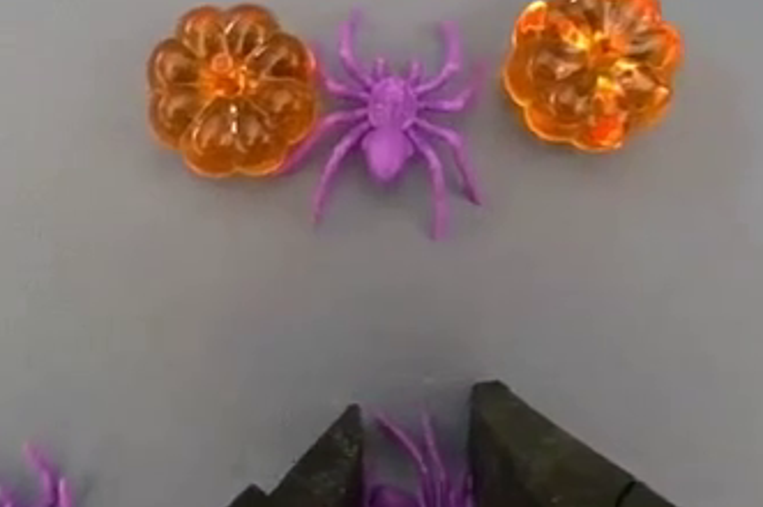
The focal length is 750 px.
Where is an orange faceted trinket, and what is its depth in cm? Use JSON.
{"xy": [595, 56], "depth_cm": 9.7}
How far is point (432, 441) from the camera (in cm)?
10.6
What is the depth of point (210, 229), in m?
0.11
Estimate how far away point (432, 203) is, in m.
0.10
